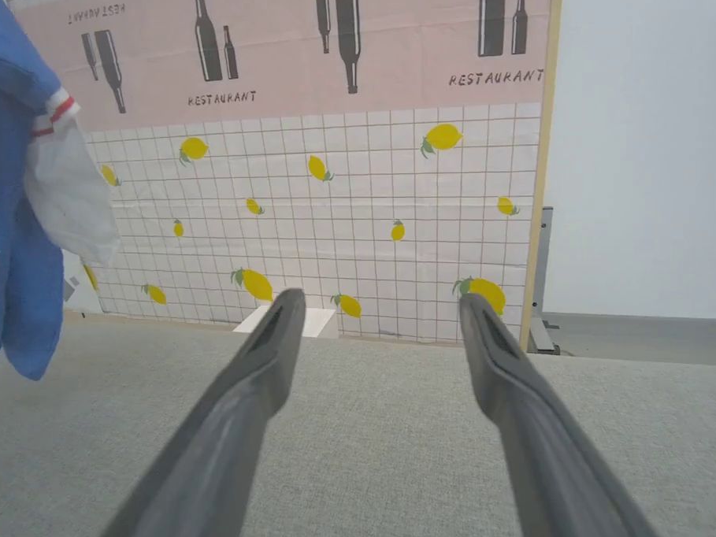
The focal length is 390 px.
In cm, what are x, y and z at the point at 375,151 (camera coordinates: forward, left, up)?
(78.9, -3.5, 23.8)

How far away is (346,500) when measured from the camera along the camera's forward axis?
0.248 m

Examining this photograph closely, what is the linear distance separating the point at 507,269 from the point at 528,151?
238 mm

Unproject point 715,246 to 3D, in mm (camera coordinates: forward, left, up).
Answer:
(834, -803, 50)

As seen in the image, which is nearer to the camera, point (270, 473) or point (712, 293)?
point (270, 473)

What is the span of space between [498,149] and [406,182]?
18.6 centimetres

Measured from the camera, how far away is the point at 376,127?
0.771 meters

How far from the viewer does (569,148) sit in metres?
0.843

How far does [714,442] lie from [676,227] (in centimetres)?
76.4

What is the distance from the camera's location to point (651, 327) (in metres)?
0.931

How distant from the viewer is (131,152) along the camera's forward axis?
0.942 m

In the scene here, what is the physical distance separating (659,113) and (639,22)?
0.184 metres

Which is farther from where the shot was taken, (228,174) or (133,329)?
(228,174)

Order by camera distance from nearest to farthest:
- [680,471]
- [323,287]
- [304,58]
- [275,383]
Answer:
1. [275,383]
2. [680,471]
3. [304,58]
4. [323,287]

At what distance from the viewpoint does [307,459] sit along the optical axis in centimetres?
28.0

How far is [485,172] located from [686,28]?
1.582ft

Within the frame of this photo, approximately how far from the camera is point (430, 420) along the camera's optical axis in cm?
30.9

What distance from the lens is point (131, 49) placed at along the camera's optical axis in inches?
33.09

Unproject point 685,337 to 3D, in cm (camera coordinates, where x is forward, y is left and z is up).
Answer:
(90.6, -79.2, -16.7)

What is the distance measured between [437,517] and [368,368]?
160 mm

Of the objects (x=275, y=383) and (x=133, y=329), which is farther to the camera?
(x=133, y=329)

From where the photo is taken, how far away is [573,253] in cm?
92.4

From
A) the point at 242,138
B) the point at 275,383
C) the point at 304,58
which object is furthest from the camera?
the point at 242,138
